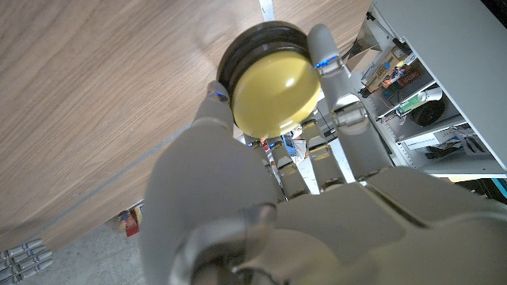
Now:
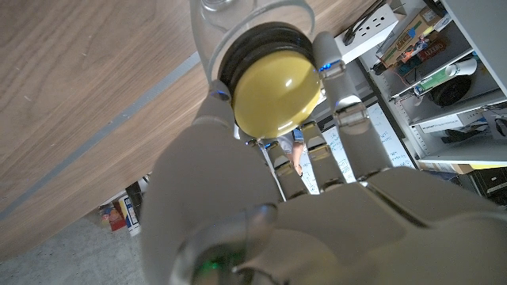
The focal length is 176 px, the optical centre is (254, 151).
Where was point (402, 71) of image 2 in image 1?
[385, 95]
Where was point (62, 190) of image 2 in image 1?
[113, 190]
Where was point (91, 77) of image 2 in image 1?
[164, 117]
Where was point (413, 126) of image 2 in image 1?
[399, 143]
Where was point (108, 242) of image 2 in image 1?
[123, 247]
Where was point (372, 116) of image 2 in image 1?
hidden
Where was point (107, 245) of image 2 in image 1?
[122, 250]
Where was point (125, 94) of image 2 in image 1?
[176, 125]
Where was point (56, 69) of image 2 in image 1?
[151, 115]
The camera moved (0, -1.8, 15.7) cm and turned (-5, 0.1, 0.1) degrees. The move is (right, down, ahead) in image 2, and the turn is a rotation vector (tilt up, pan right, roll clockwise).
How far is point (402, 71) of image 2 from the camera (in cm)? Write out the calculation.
In image 1: (385, 95)
Lens distortion: small, but non-square pixels can throw off triangulation
Estimated depth: about 168.3 cm
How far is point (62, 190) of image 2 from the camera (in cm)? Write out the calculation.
In image 1: (113, 190)
Lens distortion: small
Without the rotation = (113, 190) rotated by (5, -0.1, -0.1) degrees = (115, 174)
Disparity in x = 115 - 62 = 53 px
Pixels from centre = 115 - 254 = -139 px
Depth = (focal length * move right - pixels from centre * move ahead) / disparity = (176 * 0 - (-139) * 15.7) / 53 = (0 - (-2182.3)) / 53 = 2182.3 / 53 = 41.2 cm
